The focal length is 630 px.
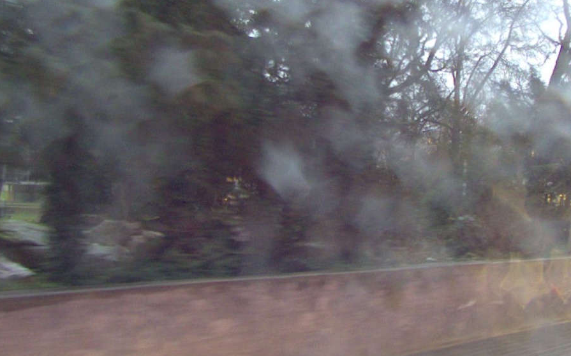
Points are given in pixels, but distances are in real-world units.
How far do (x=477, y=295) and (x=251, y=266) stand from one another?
244 cm

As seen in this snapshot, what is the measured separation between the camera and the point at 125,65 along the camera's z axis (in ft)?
19.6

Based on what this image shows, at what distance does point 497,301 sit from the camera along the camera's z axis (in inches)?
271

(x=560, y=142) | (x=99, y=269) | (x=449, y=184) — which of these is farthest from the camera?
(x=560, y=142)

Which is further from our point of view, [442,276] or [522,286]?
[522,286]

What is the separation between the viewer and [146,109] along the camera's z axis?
6.21 m

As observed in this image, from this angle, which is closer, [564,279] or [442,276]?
[442,276]

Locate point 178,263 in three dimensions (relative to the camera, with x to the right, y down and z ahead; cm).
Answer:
(-102, 79, 609)

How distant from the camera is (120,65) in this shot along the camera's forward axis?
19.8 ft

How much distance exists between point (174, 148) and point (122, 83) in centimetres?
82

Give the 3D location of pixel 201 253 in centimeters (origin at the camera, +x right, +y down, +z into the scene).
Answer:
(-82, 71, 618)

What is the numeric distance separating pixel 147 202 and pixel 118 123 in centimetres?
78

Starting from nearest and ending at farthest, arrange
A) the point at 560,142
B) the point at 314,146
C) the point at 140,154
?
the point at 140,154 → the point at 314,146 → the point at 560,142

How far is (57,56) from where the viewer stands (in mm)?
5956

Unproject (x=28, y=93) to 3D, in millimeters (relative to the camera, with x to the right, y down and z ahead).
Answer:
(-2231, -699, 5672)

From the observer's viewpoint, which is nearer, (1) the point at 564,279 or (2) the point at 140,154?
(2) the point at 140,154

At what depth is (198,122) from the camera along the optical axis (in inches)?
267

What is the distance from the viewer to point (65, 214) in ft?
25.7

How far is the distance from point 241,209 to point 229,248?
0.39 m

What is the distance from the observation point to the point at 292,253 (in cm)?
676

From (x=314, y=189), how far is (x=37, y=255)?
3048 millimetres

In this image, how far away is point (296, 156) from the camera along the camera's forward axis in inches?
268

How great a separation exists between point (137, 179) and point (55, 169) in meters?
2.27
